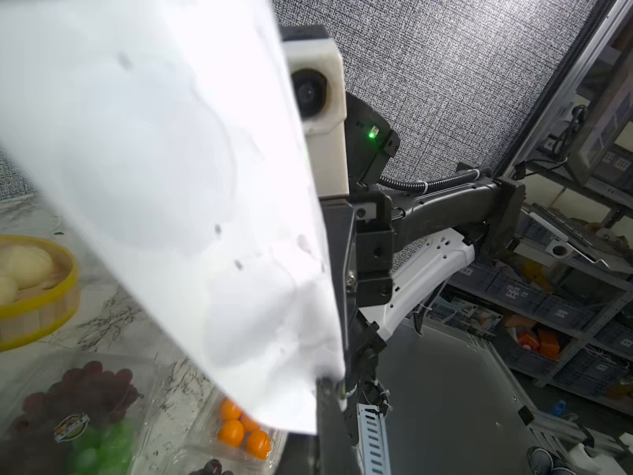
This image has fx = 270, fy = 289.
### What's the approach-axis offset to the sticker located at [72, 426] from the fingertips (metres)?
0.084 metres.

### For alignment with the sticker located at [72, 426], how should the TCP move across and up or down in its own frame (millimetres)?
222 millimetres left; 165 millimetres down.

